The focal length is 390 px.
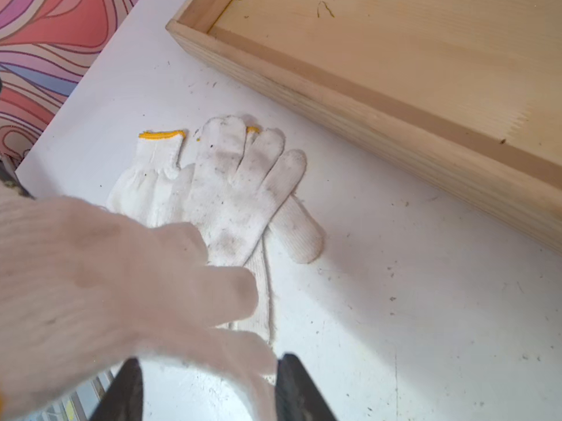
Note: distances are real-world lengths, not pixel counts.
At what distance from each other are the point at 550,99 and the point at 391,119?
11.0cm

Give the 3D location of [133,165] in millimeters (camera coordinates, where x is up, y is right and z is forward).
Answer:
(53, -189, 465)

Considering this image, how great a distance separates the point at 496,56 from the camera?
0.33m

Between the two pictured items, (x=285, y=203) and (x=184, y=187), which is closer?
(x=285, y=203)

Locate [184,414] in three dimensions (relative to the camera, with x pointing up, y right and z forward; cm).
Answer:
(-16.0, -8.5, 34.3)

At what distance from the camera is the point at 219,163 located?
0.40 meters

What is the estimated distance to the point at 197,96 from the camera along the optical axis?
474mm

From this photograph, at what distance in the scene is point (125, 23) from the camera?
2.021 feet

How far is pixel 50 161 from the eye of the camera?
0.57m

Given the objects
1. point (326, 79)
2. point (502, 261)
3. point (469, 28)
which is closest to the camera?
point (502, 261)

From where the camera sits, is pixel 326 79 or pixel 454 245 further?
pixel 326 79

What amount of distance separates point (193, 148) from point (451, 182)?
10.68 inches

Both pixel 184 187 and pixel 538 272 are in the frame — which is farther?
pixel 184 187

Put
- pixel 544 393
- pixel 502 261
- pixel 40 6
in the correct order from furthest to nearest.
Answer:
pixel 40 6 > pixel 502 261 > pixel 544 393

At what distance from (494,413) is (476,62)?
0.769ft

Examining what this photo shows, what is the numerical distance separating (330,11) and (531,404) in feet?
1.16

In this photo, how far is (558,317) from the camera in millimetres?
271

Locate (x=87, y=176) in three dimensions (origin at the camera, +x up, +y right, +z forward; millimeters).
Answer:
(44, -278, 515)

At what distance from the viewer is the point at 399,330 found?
11.80 inches

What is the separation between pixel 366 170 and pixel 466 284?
0.11m

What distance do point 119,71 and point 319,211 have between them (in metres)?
0.42

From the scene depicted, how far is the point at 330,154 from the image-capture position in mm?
369

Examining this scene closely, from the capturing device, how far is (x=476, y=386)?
27.5cm
